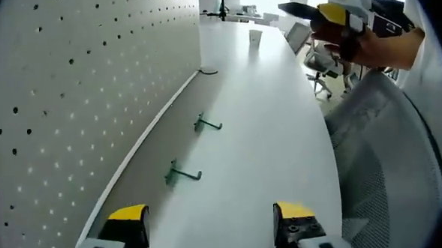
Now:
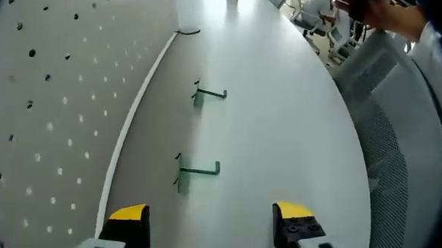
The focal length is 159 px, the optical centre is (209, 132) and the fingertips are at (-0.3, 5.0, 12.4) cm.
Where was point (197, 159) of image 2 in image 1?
[187, 166]
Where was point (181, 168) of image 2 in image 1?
[172, 169]
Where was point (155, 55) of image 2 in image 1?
[175, 89]
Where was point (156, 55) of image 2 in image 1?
[175, 90]
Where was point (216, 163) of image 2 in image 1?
[199, 172]
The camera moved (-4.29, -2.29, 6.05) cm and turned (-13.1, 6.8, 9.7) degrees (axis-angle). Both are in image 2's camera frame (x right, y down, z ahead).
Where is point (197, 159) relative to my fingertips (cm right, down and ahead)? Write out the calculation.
In image 1: (187, 166)
Lens distortion: small
With the camera's turn undone = (187, 166) rotated by (13.1, -6.8, -9.7) degrees = (171, 134)
Shift in x = 171 − 197 = -26 px
Pixels from centre = 171 − 209 = -38 px
Depth = (focal length × move right − pixels from centre × move ahead) / shift = (159 × (-4.29) − (-38) × 6.05) / (-26) = (-682.11 − (-229.9)) / (-26) = -452.21 / (-26) = 17.4 cm
Right of the camera = (x − centre x) × depth / focal length = (197 − 209) × 17.4 / 159 = -1.3 cm
Down from the camera = (y − centre y) × depth / focal length = (159 − 132) × 17.4 / 159 = 3.0 cm
Offset = (right, down, depth) − fingertips = (-1.3, 3.0, 17.4) − (-0.3, 5.0, 12.4) = (-1.0, -2.0, 5.0) cm
Would closing now pinch that exact spot? no
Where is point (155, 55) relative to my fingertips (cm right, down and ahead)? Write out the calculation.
In image 1: (175, 89)
Lens distortion: too large to triangulate
Depth ≈ 24.8 cm
Right of the camera ≈ -9.6 cm
Down from the camera ≈ -13.8 cm
Offset = (right, down, depth) − fingertips = (-9.6, -13.8, 24.8) − (-0.3, 5.0, 12.4) = (-9.3, -18.8, 12.4) cm
Would closing now pinch that exact spot? no
